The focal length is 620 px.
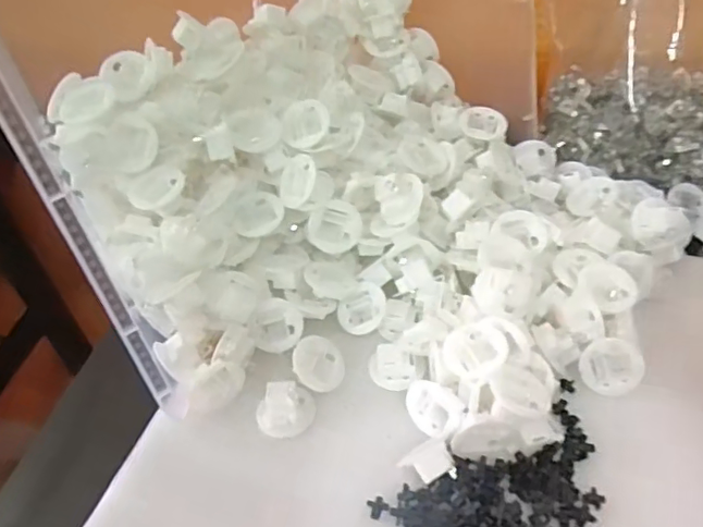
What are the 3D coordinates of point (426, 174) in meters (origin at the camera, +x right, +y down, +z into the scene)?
(0.047, -0.056, 0.392)

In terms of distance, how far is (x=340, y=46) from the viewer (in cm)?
44.7

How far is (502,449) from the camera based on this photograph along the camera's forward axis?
32.1 cm

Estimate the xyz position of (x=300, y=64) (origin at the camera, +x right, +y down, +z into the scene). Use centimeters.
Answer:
(-3.4, -13.5, 41.9)

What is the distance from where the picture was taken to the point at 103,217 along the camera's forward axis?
35.8 cm

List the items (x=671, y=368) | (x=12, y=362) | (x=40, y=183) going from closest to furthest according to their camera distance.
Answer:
(x=40, y=183)
(x=671, y=368)
(x=12, y=362)

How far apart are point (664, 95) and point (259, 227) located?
12.64 inches

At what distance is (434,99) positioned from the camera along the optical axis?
0.45 m

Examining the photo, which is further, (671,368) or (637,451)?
(671,368)

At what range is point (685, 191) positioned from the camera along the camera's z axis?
0.44 metres

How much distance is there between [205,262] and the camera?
13.82 inches

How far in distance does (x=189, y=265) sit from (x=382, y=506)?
166 millimetres

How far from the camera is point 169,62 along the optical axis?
1.244 ft

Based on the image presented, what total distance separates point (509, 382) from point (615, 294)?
3.60 inches

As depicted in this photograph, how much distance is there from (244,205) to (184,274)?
59 mm

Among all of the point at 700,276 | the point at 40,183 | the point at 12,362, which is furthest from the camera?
the point at 12,362

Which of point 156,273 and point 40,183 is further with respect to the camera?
point 156,273

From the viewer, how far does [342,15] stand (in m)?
0.44

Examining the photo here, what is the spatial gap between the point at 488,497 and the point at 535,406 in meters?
0.05

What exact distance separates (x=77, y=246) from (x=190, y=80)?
0.503 ft

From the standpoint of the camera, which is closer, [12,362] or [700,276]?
[700,276]

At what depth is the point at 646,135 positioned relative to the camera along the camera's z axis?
1.440 ft

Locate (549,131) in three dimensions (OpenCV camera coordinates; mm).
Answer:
(146, -97, 455)
